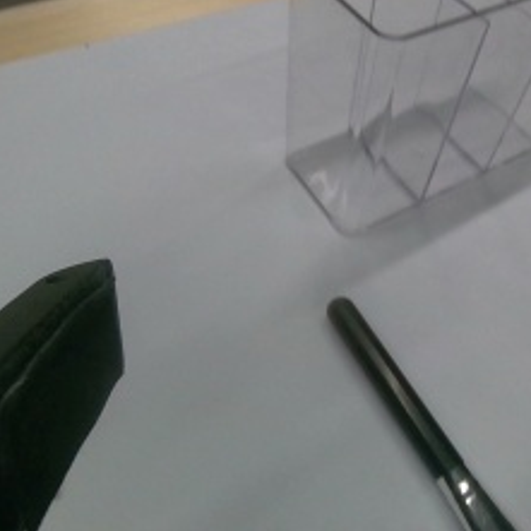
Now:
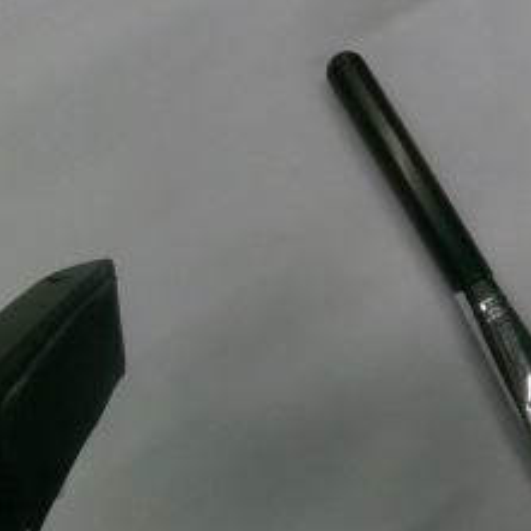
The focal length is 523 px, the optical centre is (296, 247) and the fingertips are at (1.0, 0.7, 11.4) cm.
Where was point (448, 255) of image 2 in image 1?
[427, 446]
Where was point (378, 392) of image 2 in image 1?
out of view
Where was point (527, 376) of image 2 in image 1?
out of view
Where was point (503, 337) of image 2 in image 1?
[480, 516]
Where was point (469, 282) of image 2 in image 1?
[446, 467]
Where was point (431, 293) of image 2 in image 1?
[418, 484]
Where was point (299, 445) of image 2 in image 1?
out of view
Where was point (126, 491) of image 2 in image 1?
out of view
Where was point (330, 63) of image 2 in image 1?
[329, 306]
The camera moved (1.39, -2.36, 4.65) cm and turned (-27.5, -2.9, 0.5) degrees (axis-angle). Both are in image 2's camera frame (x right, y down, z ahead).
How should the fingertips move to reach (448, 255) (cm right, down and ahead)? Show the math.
Same point in image 1: (427, 446)
Lens distortion: small
Without the rotation = (427, 446) rotated by (27.5, 2.9, -0.5) degrees = (448, 185)
Shift in y = 185 - 255 = -70 px
Pixels from centre = 185 - 247 = -62 px
Depth = (focal length * move down - pixels from centre * move ahead) / shift = (523 * (-2.36) - (-62) * 4.65) / (-70) = (-1234.28 - (-288.3)) / (-70) = -945.98 / (-70) = 13.5 cm
Right of the camera = (x - centre x) * depth / focal length = (448 - 296) * 13.5 / 523 = 3.9 cm
Down from the camera = (y - centre y) * depth / focal length = (255 - 247) * 13.5 / 523 = 0.2 cm
Offset = (right, down, depth) - fingertips = (3.9, 0.2, 13.5) - (1.0, 0.7, 11.4) = (2.9, -0.5, 2.1) cm
Between the fingers? no
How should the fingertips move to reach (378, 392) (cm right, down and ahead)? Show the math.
Same point in image 1: out of view, so can't triangulate
Depth by eye ≈ 14.4 cm
Right of the camera = (x - centre x) * depth / focal length = (378 - 296) * 14.4 / 523 = 2.3 cm
Down from the camera = (y - centre y) * depth / focal length = (392 - 247) * 14.4 / 523 = 4.0 cm
Offset = (right, down, depth) - fingertips = (2.3, 4.0, 14.4) - (1.0, 0.7, 11.4) = (1.3, 3.3, 3.0) cm
Between the fingers? no
